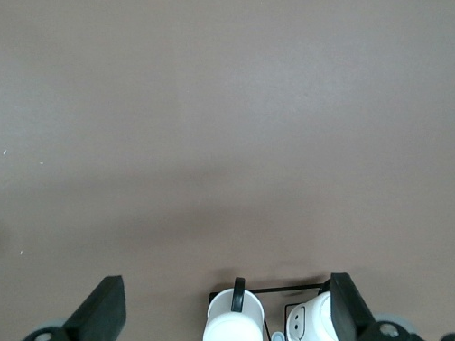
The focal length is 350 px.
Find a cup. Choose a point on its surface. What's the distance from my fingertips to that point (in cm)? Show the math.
Where the fingertips would meet: pixel (228, 280), depth ≈ 16.4 cm
Cup: pixel (234, 327), depth ≈ 47.5 cm
Ahead = object depth − fingertip depth = 47.5 − 16.4 = 31.1 cm
Right of the fingertips ≈ -1.3 cm
Down from the fingertips ≈ 18.0 cm
Distance = √(ahead² + right² + down²) = √(31.1² + (-1.3)² + 18.0²) = 36.0 cm
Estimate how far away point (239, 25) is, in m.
0.590
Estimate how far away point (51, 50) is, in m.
0.592
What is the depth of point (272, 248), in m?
0.631
